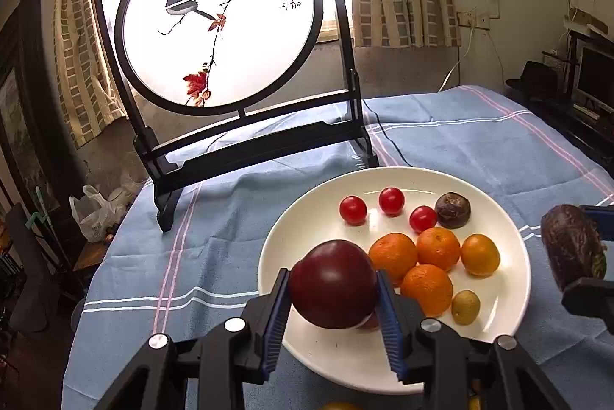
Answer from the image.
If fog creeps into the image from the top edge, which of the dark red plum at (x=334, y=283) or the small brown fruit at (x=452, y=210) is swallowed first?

The small brown fruit.

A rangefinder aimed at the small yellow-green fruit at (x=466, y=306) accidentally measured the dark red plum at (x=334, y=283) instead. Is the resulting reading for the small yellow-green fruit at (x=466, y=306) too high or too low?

Too low.

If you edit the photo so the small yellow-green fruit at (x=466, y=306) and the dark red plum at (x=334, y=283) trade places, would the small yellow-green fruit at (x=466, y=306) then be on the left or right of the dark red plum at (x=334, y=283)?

Left.

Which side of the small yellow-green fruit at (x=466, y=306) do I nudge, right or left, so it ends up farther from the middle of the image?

Left.

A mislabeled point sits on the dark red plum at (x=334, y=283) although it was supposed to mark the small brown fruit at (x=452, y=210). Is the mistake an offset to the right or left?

Left.

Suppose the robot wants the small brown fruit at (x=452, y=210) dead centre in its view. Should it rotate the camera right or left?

Right.

